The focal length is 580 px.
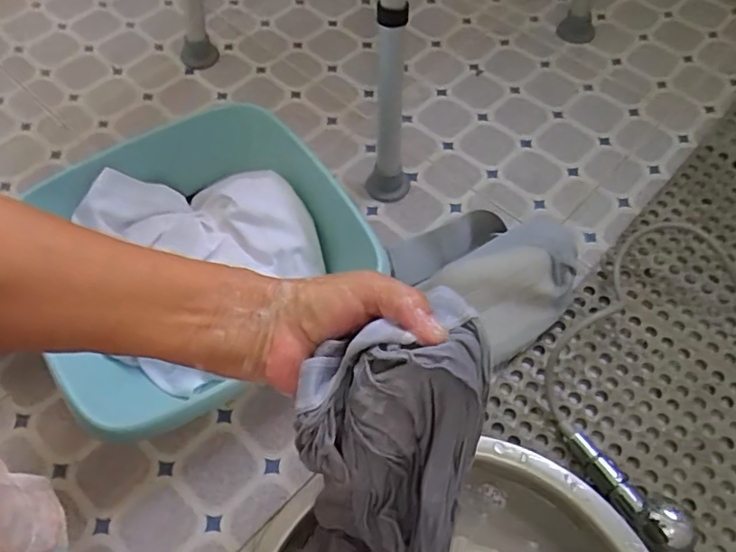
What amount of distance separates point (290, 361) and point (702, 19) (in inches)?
38.15

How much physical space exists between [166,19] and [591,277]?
30.46 inches

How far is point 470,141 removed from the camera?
81.3cm

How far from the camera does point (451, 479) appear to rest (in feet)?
1.11

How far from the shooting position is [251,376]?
1.123 feet

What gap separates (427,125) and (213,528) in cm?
58.3

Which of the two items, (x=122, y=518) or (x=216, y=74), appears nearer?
(x=122, y=518)

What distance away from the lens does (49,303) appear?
0.30 meters

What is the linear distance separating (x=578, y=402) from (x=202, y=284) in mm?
431

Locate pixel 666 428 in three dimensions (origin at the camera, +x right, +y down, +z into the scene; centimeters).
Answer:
(30.3, 15.6, 58.4)

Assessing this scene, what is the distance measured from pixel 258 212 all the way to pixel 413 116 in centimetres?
30.7

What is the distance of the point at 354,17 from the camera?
934 mm

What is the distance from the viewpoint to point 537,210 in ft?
2.46

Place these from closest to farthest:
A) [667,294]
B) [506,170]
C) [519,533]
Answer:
[519,533] → [667,294] → [506,170]

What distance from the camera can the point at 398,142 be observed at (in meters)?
0.80

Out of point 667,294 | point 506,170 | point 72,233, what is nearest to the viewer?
point 72,233

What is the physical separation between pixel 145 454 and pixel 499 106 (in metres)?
0.65

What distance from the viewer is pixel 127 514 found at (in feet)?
1.82

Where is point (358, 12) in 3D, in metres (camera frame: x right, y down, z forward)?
(-0.014, -0.413, 0.939)

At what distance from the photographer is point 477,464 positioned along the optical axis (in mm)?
480

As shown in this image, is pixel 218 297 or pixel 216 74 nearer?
pixel 218 297

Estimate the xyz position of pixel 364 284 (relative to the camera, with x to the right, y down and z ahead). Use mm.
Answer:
(-2, 5, 332)

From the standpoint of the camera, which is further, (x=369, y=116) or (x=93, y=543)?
(x=369, y=116)
